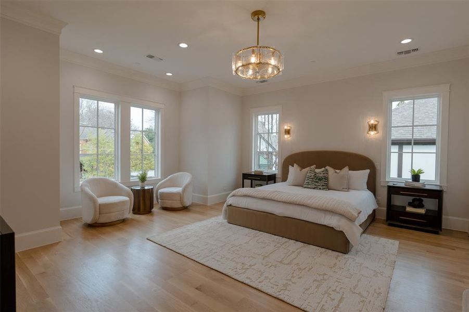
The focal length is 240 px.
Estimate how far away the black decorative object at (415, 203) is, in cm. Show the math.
Opposite edges: (407, 204), (424, 204)
Actual size: about 29.0 cm
Size in the image = 424 - 407 = 17 px
Distance from the camera = focal length * actual size / size in the image = 240 * 29.0 / 17 = 409.4 cm
